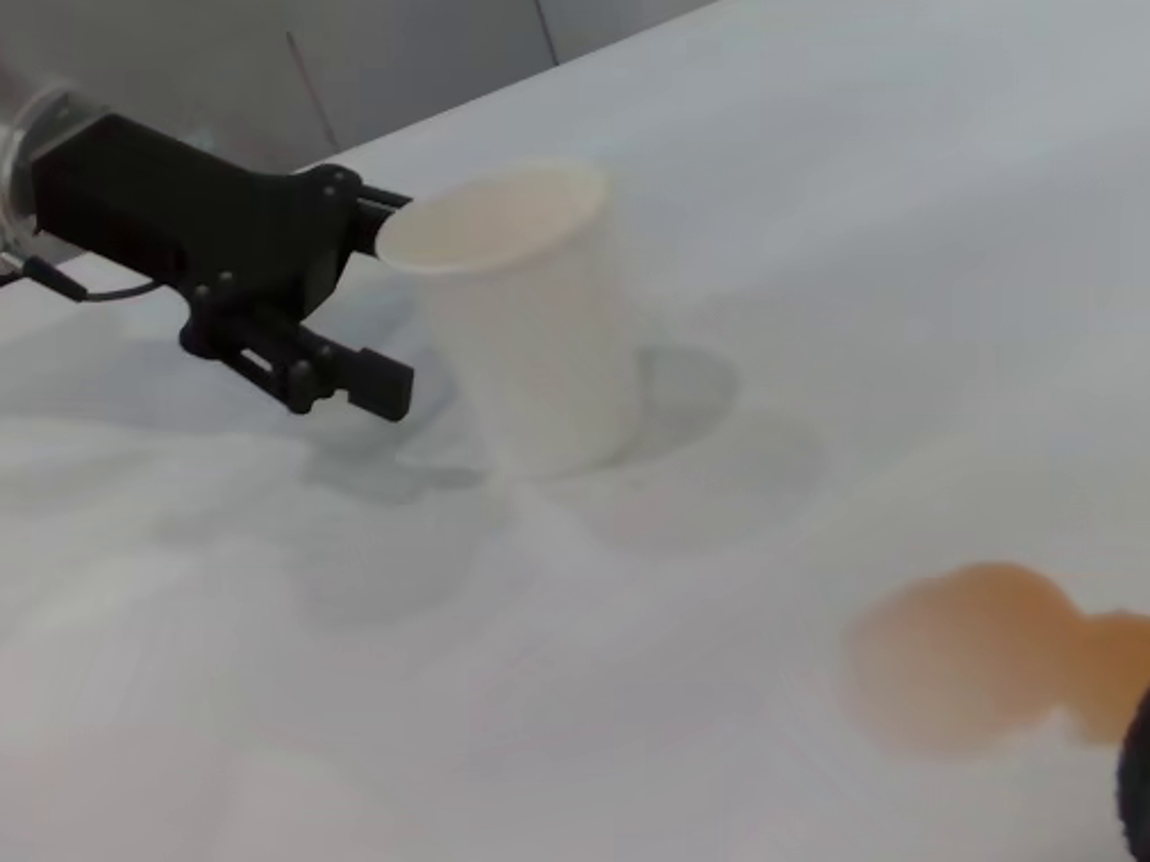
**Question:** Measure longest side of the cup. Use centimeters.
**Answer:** I make the cup about 10.1 cm.

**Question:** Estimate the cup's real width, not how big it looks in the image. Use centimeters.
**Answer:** Around 6.2 cm, I'd say.

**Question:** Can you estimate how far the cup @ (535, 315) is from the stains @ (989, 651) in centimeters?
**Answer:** About 15.9 cm apart.

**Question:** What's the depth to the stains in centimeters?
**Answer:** Its depth is about 33.0 cm.

